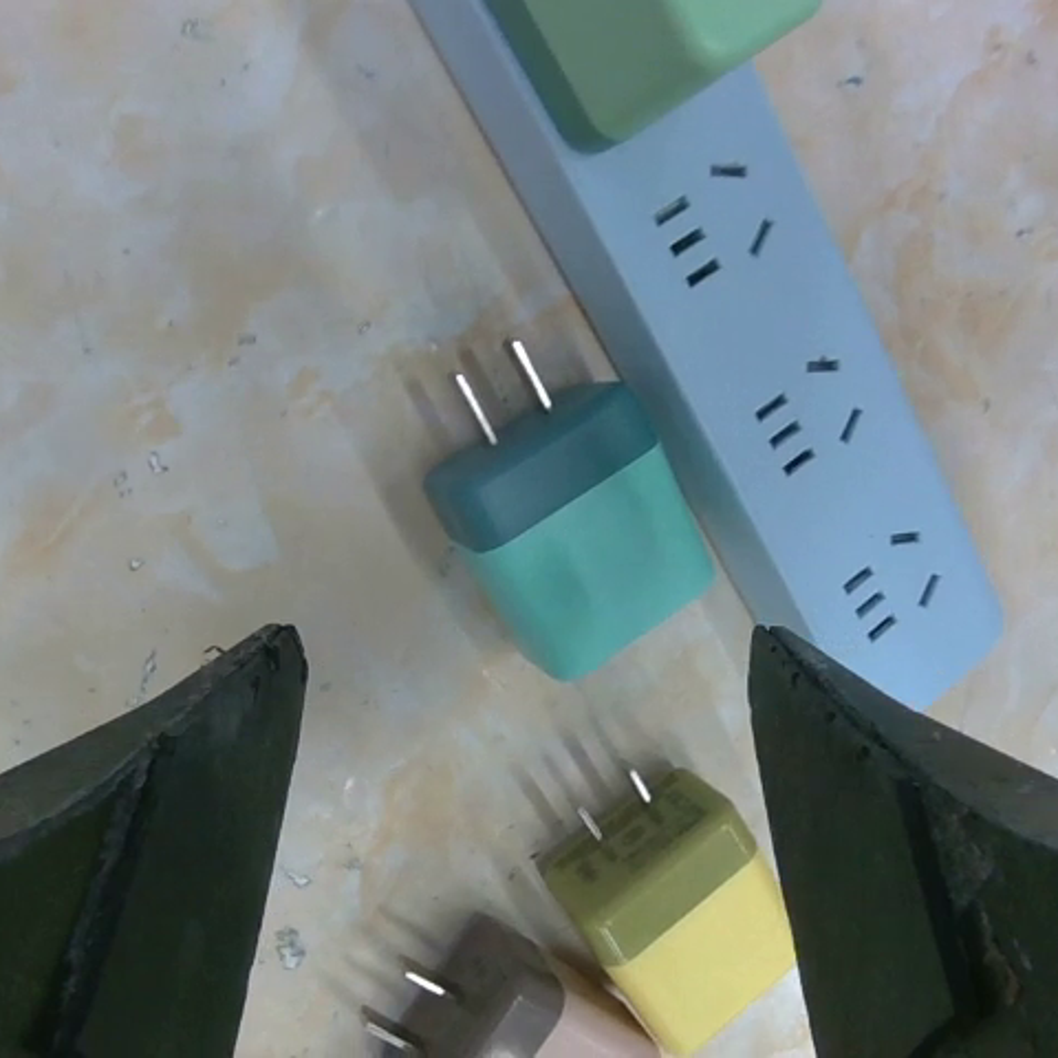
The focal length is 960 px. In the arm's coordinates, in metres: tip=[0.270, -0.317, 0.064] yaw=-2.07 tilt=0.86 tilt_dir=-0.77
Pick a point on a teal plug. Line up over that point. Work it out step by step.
Teal plug: at (558, 501)
Spot straight below the gripper: (452, 609)
Gap right in the image ≈ 0.013 m
Gap up in the image ≈ 0.023 m
Image right, in the arm's axes = (cos(yaw), sin(yaw)) = (cos(-2.07), sin(-2.07)) = (-0.479, -0.878)
Image up, in the arm's axes = (-sin(yaw), cos(yaw)) = (0.878, -0.479)
Move = gap right × image right + gap up × image up = 0.013 × (-0.479, -0.878) + 0.023 × (0.878, -0.479) = (0.014, -0.022) m
Target = tip + move = (0.270, -0.317) + (0.014, -0.022) = (0.284, -0.339) m
Distance to move = √(0.014² + (-0.022)²) = 0.026 m
Lined up already (within 0.02 m)? 0.026 ≥ 0.02, so no
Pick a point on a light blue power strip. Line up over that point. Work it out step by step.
Light blue power strip: at (682, 225)
Spot straight below the gripper: (452, 609)
Gap right in the image ≈ 0.035 m
Gap up in the image ≈ 0.073 m
Image right, in the arm's axes = (cos(yaw), sin(yaw)) = (cos(-2.07), sin(-2.07)) = (-0.479, -0.878)
Image up, in the arm's axes = (-sin(yaw), cos(yaw)) = (0.878, -0.479)
Move = gap right × image right + gap up × image up = 0.035 × (-0.479, -0.878) + 0.073 × (0.878, -0.479) = (0.047, -0.066) m
Target = tip + move = (0.270, -0.317) + (0.047, -0.066) = (0.317, -0.383) m
Distance to move = √(0.047² + (-0.066)²) = 0.081 m
Lined up already (within 0.02 m)? 0.081 ≥ 0.02, so no
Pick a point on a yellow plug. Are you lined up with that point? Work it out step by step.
Yellow plug: at (662, 880)
Spot straight below the gripper: (452, 609)
Gap right in the image ≈ 0.038 m
Gap up in the image ≈ -0.053 m
Image right, in the arm's axes = (cos(yaw), sin(yaw)) = (cos(-2.07), sin(-2.07)) = (-0.479, -0.878)
Image up, in the arm's axes = (-sin(yaw), cos(yaw)) = (0.878, -0.479)
Move = gap right × image right + gap up × image up = 0.038 × (-0.479, -0.878) + (-0.053) × (0.878, -0.479) = (-0.065, -0.008) m
Target = tip + move = (0.270, -0.317) + (-0.065, -0.008) = (0.205, -0.325) m
Distance to move = √((-0.065)² + (-0.008)²) = 0.065 m
Lined up (within 0.02 m)? 0.065 ≥ 0.02, so no
